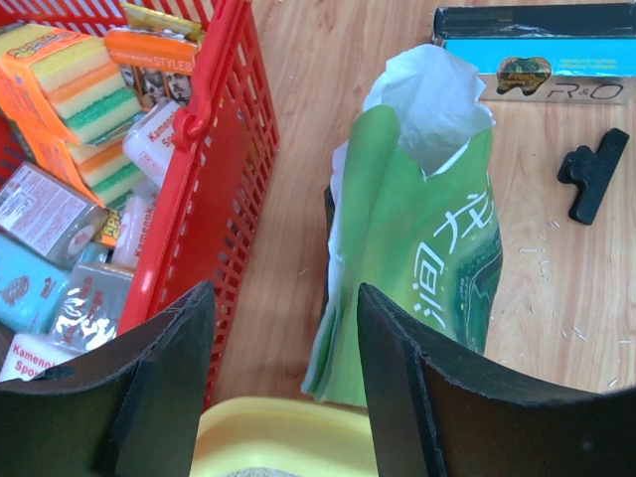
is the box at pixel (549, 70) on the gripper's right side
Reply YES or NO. YES.
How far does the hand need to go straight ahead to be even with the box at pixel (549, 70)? 0.309 metres.
